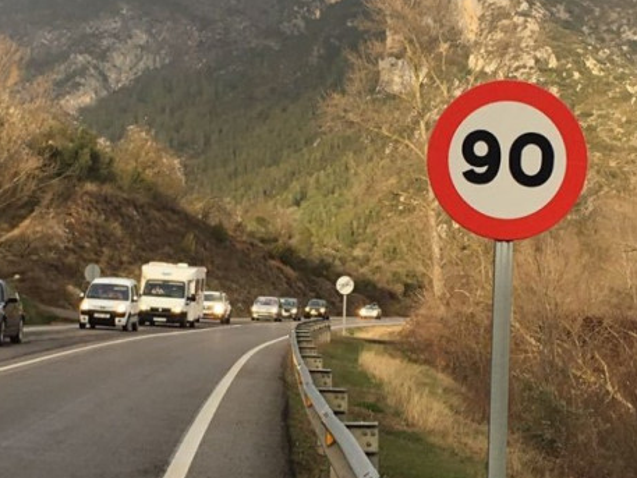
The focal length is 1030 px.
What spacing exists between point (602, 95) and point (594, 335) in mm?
22606

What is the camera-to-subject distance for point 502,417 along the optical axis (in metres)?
4.50

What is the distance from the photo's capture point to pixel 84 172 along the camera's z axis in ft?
246

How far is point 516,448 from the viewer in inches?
635

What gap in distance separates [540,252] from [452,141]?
23.0m

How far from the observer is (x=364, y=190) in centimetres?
3736

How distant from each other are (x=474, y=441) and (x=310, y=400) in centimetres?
548

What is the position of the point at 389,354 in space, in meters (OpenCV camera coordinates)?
(2.36, 3.85, 34.45)

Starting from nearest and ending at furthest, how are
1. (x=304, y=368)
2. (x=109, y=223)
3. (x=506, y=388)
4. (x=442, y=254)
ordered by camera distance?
1. (x=506, y=388)
2. (x=304, y=368)
3. (x=442, y=254)
4. (x=109, y=223)

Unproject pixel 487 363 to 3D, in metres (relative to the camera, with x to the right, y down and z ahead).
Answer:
(4.42, 3.26, 27.28)

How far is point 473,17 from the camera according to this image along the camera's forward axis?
3718cm

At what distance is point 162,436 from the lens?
10528mm

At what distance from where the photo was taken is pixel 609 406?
19939 millimetres

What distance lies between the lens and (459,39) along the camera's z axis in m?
37.7

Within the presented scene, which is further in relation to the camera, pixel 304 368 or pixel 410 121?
pixel 410 121

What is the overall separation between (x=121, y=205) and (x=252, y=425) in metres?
66.5

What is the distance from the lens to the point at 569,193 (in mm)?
4789

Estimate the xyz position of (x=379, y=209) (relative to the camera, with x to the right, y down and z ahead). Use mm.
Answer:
(2272, -1086, 38467)

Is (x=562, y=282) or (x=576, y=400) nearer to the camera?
(x=576, y=400)

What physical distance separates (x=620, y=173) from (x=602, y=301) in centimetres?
322

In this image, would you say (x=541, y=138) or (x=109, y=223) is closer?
(x=541, y=138)

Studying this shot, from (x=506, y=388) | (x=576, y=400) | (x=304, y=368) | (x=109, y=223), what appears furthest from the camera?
(x=109, y=223)

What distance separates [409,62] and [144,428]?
93.9 ft
